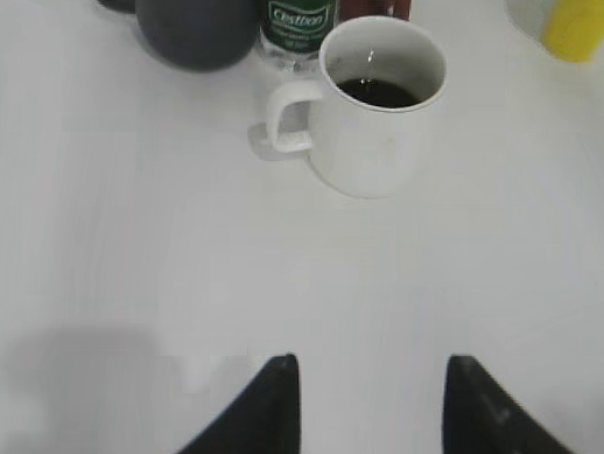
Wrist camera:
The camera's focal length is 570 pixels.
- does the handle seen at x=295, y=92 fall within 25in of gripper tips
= Yep
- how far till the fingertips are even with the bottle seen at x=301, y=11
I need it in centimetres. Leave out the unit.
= 33.0
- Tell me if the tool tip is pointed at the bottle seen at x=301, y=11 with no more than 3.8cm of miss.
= Nope
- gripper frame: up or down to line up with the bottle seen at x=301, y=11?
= up
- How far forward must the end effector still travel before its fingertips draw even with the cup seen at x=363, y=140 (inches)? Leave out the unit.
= 9.9
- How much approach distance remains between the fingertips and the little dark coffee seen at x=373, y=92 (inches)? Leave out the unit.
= 12.7
